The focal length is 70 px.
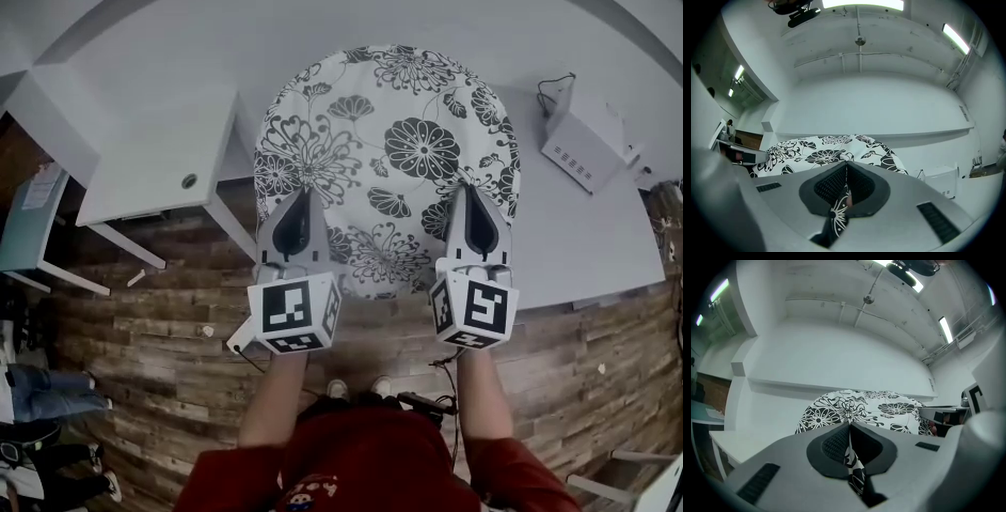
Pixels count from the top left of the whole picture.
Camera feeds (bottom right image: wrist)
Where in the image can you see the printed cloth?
(851,444)

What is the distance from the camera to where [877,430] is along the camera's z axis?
0.242ft

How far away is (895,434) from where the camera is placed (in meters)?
0.062

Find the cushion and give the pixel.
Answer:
(863, 408)
